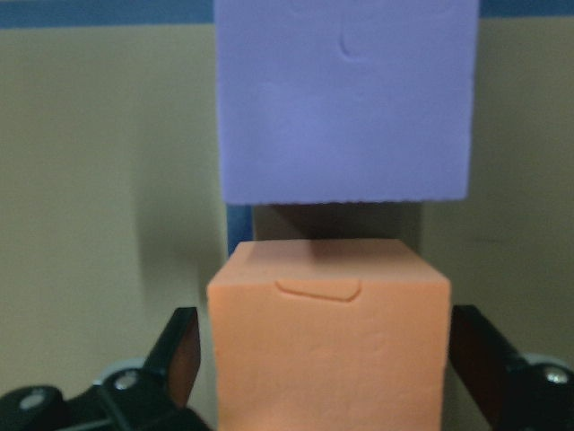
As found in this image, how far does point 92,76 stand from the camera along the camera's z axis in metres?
0.158

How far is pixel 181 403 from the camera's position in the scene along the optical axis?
4.63 inches

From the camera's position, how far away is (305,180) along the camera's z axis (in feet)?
0.323

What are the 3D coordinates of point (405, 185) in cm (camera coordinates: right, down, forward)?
(2.6, -0.7, 9.8)

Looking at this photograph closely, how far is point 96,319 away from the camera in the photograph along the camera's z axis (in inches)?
6.75

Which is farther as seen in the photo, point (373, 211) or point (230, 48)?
point (373, 211)

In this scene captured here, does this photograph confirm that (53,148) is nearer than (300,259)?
No

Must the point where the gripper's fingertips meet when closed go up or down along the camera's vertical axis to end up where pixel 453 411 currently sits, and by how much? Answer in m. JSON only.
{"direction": "down", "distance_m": 0.043}

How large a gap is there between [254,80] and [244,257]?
6.0cm

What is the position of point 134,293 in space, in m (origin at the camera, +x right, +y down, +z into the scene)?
(-0.065, 0.032, 0.170)

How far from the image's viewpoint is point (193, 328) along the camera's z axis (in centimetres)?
13.7

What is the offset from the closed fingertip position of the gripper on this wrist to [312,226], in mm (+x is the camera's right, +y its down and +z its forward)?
(-4, -34, 5)

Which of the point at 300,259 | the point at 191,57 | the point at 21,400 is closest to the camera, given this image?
the point at 21,400

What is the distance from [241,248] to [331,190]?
0.060 m

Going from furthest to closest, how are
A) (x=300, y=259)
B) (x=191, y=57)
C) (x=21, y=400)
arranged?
1. (x=191, y=57)
2. (x=300, y=259)
3. (x=21, y=400)

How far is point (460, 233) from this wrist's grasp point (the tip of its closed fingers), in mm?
62

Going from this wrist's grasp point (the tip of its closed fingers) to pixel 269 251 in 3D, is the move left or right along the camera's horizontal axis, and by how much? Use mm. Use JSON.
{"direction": "left", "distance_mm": 20}

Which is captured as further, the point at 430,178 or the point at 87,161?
the point at 87,161

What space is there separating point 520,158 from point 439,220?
0.123 ft

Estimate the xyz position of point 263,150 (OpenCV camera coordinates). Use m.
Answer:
(-0.007, -0.015, 0.098)

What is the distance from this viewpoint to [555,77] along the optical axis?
0.504 feet

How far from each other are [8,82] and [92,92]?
33mm

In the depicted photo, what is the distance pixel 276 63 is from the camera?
95mm

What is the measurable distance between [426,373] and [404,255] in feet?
0.127

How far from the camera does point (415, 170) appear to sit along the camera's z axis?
3.85 inches

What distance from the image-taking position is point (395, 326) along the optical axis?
10.7 centimetres

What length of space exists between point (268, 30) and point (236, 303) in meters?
0.066
